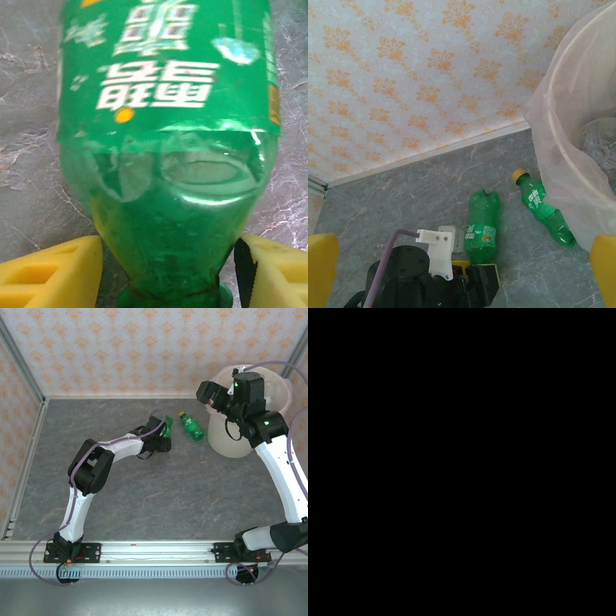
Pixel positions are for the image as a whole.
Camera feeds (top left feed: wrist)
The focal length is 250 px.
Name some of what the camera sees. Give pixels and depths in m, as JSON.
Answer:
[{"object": "green bottle", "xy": [171, 160], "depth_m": 0.057}]

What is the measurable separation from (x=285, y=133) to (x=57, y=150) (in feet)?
0.337

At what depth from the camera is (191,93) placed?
5.8 centimetres

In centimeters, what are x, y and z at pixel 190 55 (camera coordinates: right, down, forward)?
(0.9, -2.3, 6.0)

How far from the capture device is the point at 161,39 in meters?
0.060

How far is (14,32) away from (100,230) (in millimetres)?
83

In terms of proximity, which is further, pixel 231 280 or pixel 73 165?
pixel 231 280

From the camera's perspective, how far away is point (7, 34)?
0.099 metres

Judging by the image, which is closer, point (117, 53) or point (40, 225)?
point (117, 53)

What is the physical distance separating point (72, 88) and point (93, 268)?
2.15 inches

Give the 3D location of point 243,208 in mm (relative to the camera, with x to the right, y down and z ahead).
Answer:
(24, 15, 66)

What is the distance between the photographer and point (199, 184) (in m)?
0.060

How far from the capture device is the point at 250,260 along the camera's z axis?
0.073 meters

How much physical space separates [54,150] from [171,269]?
0.198 feet

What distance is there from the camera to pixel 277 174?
0.115m

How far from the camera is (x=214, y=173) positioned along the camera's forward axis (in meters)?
0.060

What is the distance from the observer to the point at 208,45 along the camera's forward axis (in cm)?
6.0

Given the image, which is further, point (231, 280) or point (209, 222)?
point (231, 280)
